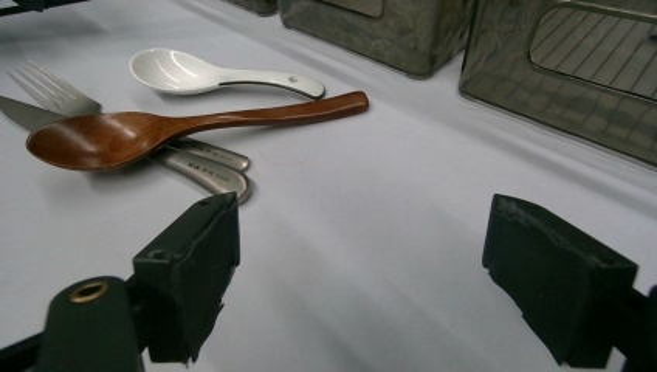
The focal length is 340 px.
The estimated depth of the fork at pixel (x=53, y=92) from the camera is 25 centimeters.
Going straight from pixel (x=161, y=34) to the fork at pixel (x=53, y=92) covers 10 centimeters.
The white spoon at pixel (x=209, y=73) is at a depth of 23 centimeters.
